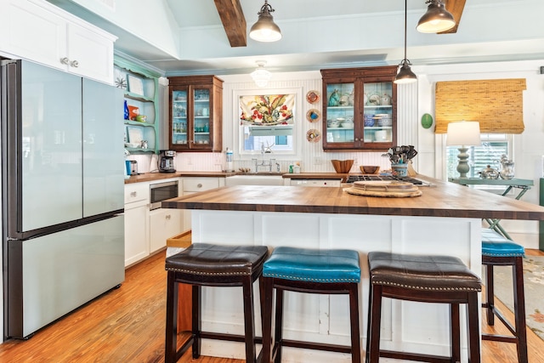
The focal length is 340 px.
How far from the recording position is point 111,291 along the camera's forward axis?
3102mm

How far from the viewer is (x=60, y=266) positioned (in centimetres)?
250

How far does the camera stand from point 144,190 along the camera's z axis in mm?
3783

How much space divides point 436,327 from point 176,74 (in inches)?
193

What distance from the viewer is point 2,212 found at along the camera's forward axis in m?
2.20

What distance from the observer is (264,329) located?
161 cm

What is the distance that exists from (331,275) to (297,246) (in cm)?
43

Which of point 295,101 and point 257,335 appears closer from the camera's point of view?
point 257,335

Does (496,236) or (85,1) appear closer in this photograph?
(496,236)

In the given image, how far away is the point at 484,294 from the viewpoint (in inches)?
112

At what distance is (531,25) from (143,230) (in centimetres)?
507

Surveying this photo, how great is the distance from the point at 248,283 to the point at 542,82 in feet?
16.5

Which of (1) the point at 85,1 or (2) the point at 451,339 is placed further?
(1) the point at 85,1

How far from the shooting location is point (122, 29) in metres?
3.45

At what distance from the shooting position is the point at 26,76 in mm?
2221

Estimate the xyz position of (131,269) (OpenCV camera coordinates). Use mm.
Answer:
(-1531, 962, 3697)

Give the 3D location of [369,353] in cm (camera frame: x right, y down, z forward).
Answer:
(46, 81, 160)

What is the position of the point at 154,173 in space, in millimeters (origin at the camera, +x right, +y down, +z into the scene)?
(-1625, -106, 4688)

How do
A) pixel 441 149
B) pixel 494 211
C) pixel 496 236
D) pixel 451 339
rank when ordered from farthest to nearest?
pixel 441 149 > pixel 496 236 > pixel 451 339 > pixel 494 211

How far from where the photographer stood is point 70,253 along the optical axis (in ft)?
8.47

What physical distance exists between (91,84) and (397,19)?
350 cm

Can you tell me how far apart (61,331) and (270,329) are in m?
1.70

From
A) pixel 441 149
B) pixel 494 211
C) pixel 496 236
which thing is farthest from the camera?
pixel 441 149
